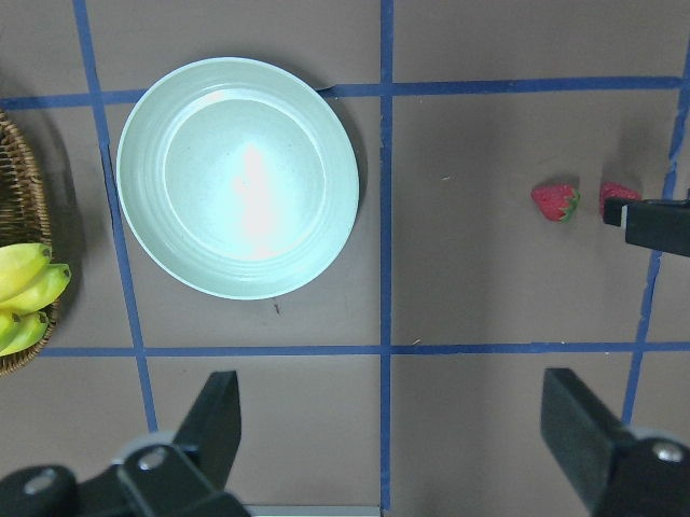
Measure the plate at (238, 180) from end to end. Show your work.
Physical span ≈ 19.5 cm
Edges: (149, 90), (325, 266)
Span in pixels = √((325 - 149)² + (266 - 90)²) = 249 px
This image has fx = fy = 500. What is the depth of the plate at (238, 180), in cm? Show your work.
Depth = focal length · physical span / span in pixels = 500 · 19.5 / 249 = 39.2 cm
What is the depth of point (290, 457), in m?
0.527
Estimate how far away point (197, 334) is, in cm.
48.1
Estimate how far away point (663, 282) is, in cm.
45.3
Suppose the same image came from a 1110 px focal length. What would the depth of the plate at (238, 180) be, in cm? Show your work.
Depth = focal length · physical span / span in pixels = 1110 · 19.5 / 249 = 86.9 cm
